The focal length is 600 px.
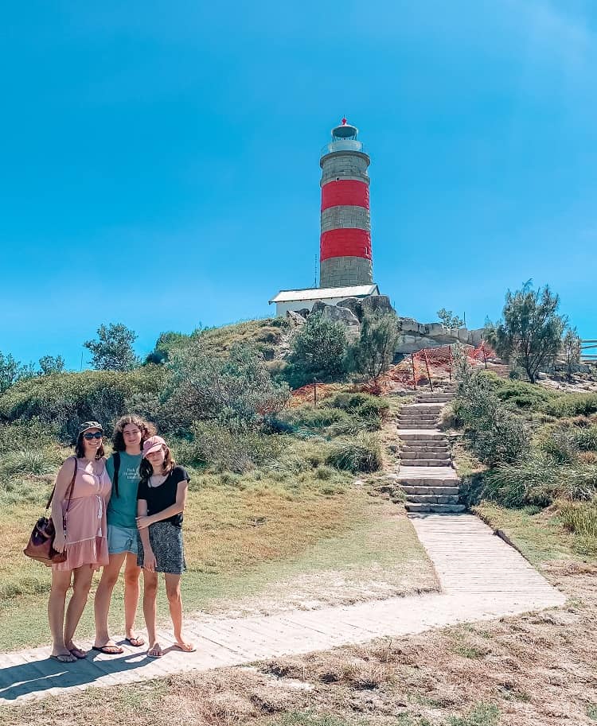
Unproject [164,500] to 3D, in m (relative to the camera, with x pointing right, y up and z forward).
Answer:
(-1.02, -1.05, 4.58)

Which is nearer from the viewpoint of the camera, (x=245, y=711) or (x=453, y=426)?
(x=245, y=711)

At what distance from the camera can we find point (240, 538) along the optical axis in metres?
8.89

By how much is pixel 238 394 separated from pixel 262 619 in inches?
451

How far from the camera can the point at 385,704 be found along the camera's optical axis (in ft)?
12.1

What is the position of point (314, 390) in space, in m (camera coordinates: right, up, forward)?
(0.52, -0.93, 20.06)

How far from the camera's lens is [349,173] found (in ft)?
120

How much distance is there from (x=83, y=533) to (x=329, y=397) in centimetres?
1490

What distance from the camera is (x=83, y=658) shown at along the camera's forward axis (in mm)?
4414

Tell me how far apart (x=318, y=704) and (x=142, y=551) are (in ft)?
5.65

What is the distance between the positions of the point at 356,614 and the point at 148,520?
238cm

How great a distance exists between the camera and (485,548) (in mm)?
8617

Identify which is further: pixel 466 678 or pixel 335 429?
pixel 335 429

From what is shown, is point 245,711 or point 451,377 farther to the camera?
point 451,377

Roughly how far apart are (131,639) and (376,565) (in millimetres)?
3718

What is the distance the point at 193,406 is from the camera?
16.6 metres

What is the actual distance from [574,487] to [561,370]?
16.2 meters

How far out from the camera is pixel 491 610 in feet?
19.0

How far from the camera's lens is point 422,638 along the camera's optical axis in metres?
4.85

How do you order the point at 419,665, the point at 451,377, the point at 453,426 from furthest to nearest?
the point at 451,377 → the point at 453,426 → the point at 419,665

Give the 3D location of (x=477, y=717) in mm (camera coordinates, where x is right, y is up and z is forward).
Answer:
(1039, -2065, 3504)

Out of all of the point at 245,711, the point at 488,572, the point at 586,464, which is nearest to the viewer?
the point at 245,711

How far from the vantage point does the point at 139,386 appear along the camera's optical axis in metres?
18.6
